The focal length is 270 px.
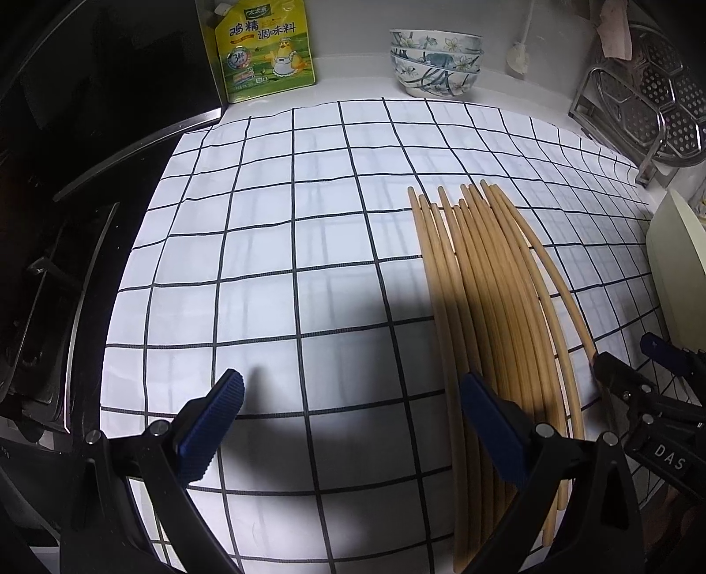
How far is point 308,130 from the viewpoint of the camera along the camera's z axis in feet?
0.700

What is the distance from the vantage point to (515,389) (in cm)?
11.6

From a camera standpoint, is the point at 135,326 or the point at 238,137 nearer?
the point at 135,326

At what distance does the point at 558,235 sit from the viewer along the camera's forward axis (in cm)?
16.7

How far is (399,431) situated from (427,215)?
0.131 metres

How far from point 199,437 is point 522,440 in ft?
0.326

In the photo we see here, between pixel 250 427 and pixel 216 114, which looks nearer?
pixel 250 427

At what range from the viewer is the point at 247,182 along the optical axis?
18.5 centimetres

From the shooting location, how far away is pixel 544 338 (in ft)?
0.420

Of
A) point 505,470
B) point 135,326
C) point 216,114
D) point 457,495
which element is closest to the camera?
point 505,470

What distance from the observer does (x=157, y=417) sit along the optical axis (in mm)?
108

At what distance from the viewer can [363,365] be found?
127mm

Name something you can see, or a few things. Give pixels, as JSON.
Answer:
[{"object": "stacked floral bowls", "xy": [435, 62]}, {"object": "yellow seasoning pouch", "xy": [260, 49]}, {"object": "perforated steel rack", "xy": [653, 106]}]

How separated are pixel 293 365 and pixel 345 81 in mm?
385

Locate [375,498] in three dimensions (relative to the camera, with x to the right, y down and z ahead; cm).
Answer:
(1.0, 9.2, 9.7)

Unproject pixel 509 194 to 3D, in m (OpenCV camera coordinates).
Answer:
(0.131, -0.084, 0.185)

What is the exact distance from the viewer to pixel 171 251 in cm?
15.2

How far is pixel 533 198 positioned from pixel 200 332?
0.270 meters
